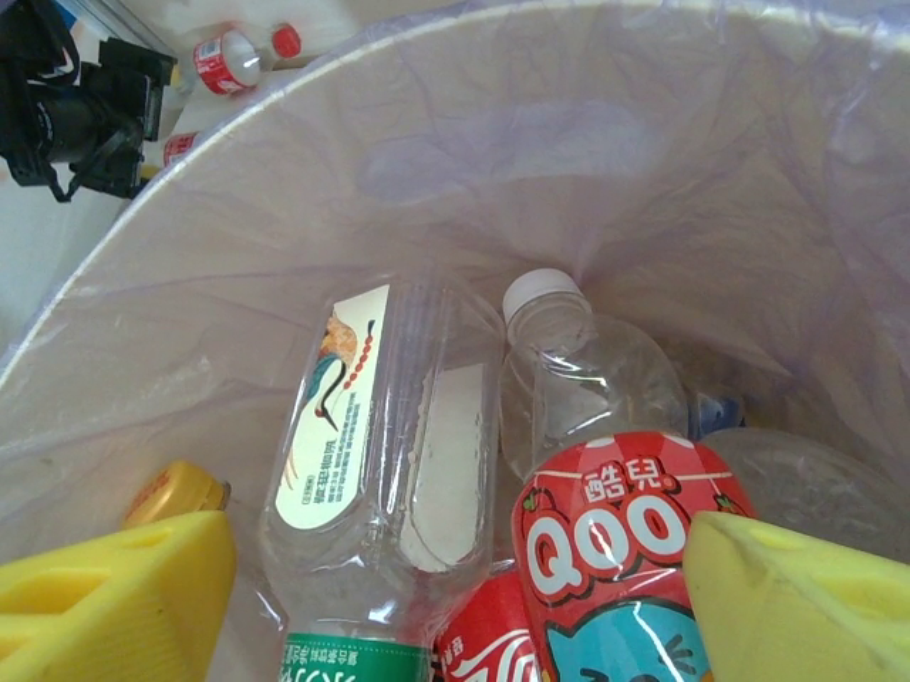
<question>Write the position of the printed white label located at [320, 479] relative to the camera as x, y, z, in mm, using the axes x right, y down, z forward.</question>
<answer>(-37, 39, 155)</answer>
